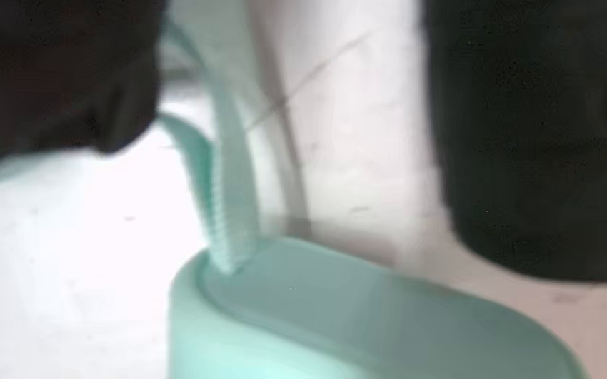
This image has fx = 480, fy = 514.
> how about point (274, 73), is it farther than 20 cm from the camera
nope
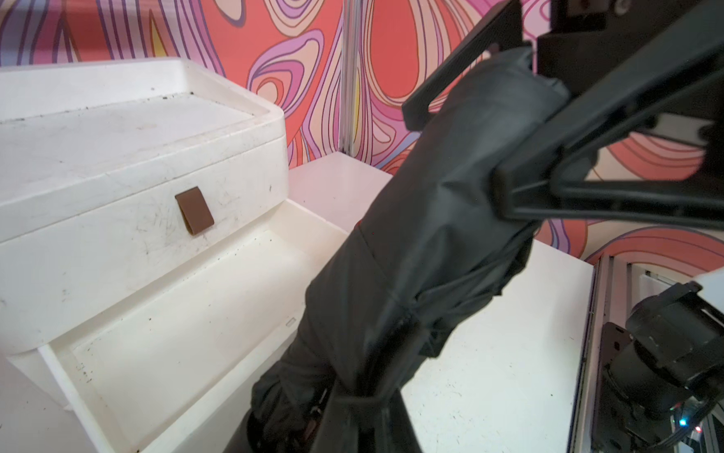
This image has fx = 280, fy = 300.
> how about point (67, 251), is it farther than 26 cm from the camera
nope
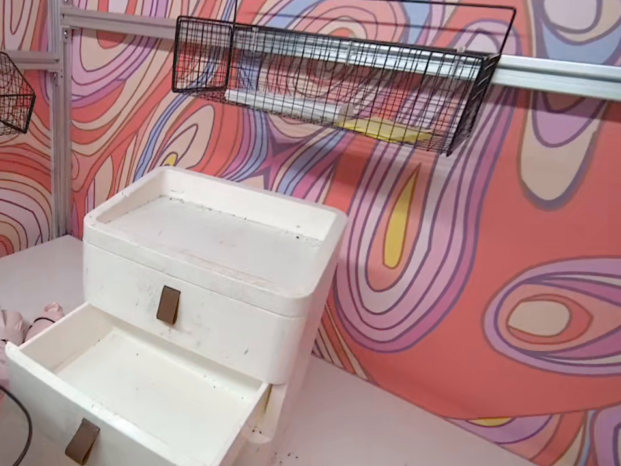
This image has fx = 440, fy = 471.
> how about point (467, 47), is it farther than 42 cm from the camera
yep
